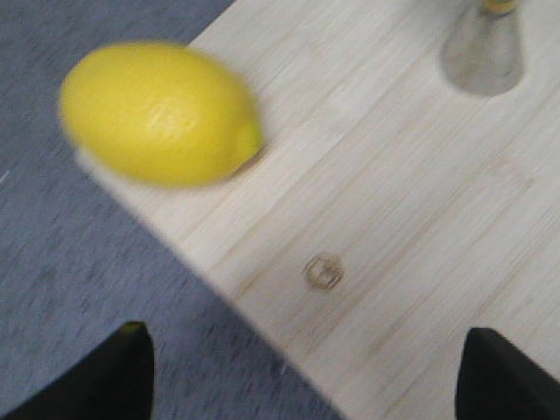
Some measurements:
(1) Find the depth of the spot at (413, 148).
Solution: About 0.270 meters.
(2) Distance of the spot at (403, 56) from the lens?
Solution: About 0.286 meters.
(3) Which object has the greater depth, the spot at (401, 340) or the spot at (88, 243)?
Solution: The spot at (88, 243).
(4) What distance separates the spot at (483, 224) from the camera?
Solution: About 0.254 meters.
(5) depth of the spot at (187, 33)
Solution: About 0.319 meters.
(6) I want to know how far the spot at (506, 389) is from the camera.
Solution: About 0.092 meters.
